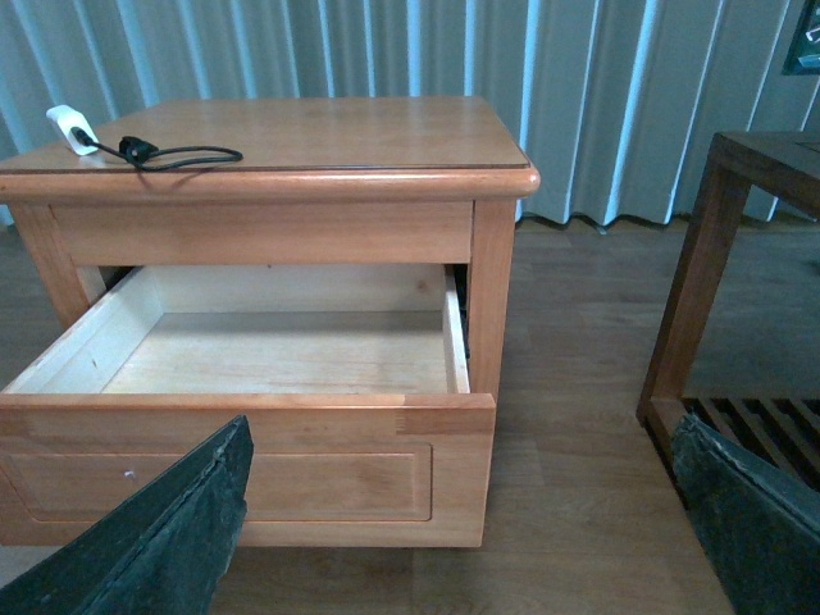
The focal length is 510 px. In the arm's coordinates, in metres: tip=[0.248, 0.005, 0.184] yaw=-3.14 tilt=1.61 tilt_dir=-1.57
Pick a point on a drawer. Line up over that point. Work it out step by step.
Drawer: pixel (340, 359)
Going straight down, the gripper lands: below the image
Error right in the image ≈ -0.089 m
Error up in the image ≈ 0.365 m
Image right, in the arm's axes = (cos(yaw), sin(yaw)) = (cos(-3.14), sin(-3.14)) = (-1.000, -0.002)
Image up, in the arm's axes = (-sin(yaw), cos(yaw)) = (0.002, -1.000)
Move = error right × image right + error up × image up = -0.089 × (-1.000, -0.002) + 0.365 × (0.002, -1.000) = (0.090, -0.365) m
Goal = tip + move = (0.248, 0.005) + (0.090, -0.365) = (0.338, -0.360) m
Distance to move = √(0.090² + (-0.365)²) = 0.376 m
Lined up already (within 0.02 m)? 0.376 ≥ 0.02, so no
